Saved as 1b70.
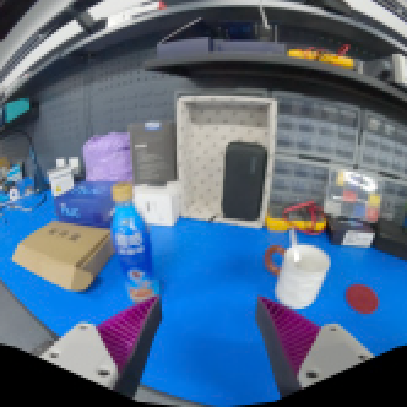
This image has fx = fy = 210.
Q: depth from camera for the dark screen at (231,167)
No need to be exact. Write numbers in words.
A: five hundred forty-eight millimetres
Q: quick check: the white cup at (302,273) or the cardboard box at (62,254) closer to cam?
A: the white cup
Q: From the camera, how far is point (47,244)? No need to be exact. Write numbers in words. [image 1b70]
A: three hundred ninety-four millimetres
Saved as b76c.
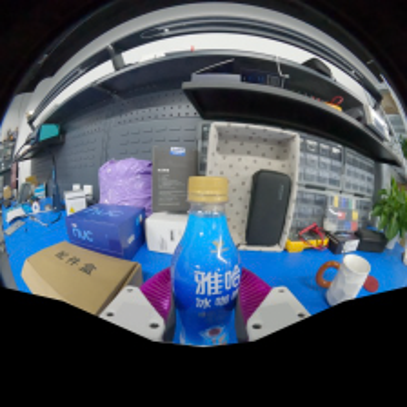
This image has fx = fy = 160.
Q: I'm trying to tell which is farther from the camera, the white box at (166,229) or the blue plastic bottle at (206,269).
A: the white box
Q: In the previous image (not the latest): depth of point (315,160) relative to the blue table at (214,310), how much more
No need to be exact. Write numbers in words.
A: two hundred seventeen millimetres
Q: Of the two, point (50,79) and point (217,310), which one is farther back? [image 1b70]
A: point (50,79)
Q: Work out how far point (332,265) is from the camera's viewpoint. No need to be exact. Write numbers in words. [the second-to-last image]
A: four hundred twenty-four millimetres
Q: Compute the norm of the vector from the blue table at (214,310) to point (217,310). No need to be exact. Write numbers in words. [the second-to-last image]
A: four millimetres
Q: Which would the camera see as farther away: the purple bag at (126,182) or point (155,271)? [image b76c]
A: the purple bag at (126,182)
